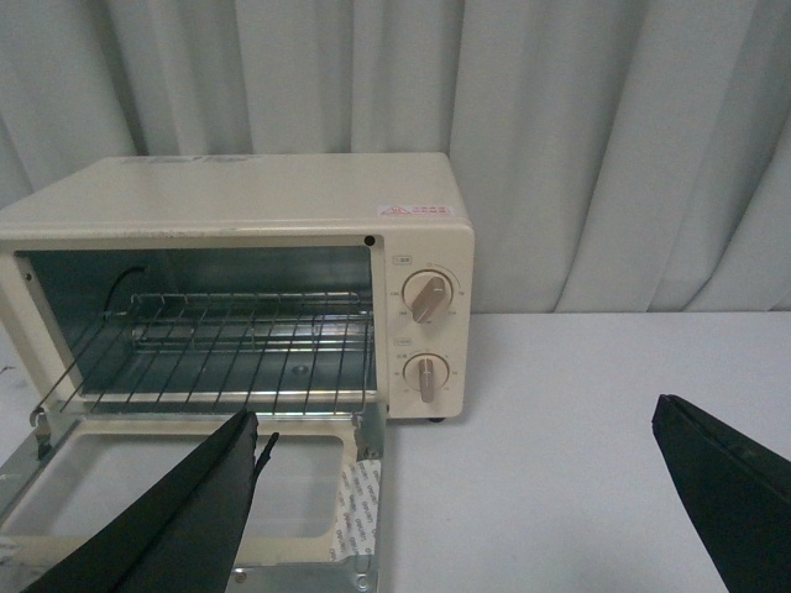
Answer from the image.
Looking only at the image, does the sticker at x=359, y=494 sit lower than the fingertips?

Yes.

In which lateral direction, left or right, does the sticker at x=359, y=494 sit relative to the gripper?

The answer is left.

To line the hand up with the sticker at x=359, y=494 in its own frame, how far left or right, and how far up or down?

It's 1.4 in left and 8.9 in down.

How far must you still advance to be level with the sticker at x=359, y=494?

About 6.3 in along the axis.

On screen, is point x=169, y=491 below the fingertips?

Yes.

